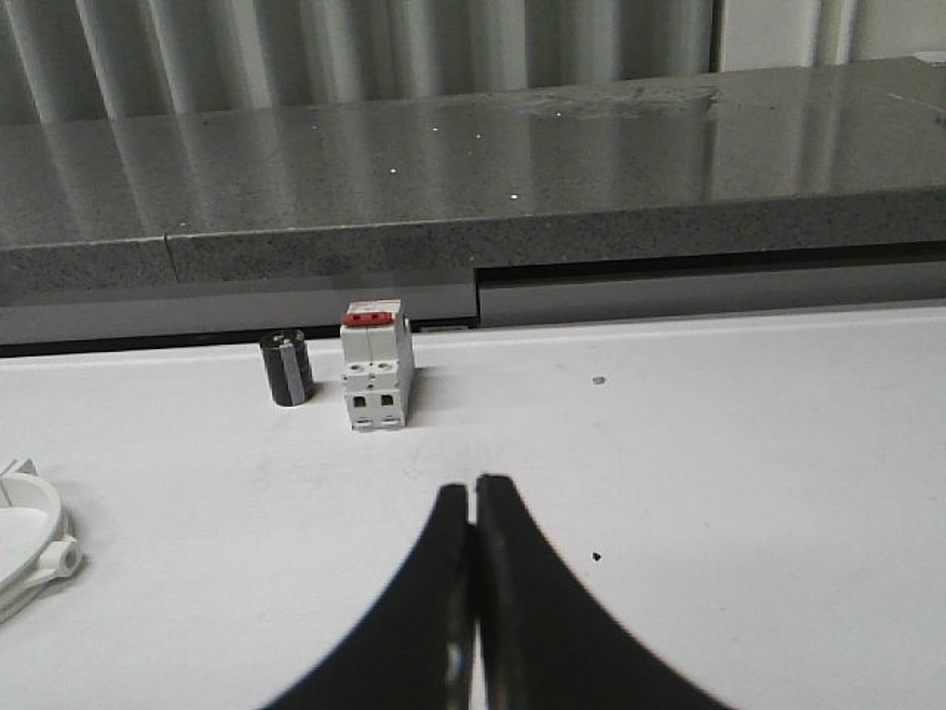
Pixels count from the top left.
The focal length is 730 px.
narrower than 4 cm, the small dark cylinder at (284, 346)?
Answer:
yep
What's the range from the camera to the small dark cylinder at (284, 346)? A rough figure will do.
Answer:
The depth is 48 cm.
